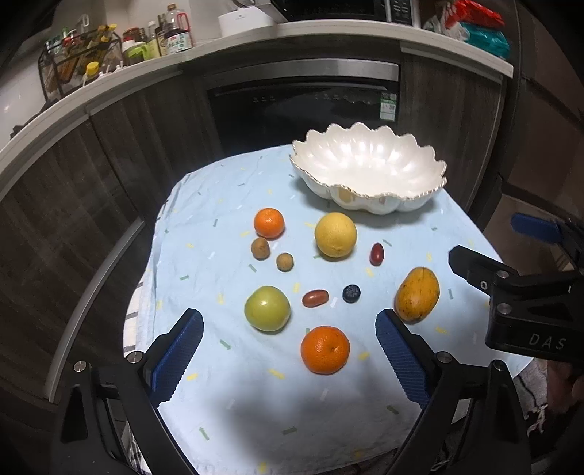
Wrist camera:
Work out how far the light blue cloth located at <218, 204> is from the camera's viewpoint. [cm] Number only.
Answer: 39.6
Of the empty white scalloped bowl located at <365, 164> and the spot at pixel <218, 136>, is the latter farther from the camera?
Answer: yes
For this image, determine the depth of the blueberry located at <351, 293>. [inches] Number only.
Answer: 9.7
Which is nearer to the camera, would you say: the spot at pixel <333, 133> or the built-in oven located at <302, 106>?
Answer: spot at pixel <333, 133>
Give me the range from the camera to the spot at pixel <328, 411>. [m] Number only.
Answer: 0.170
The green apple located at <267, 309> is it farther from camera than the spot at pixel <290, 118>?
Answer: no
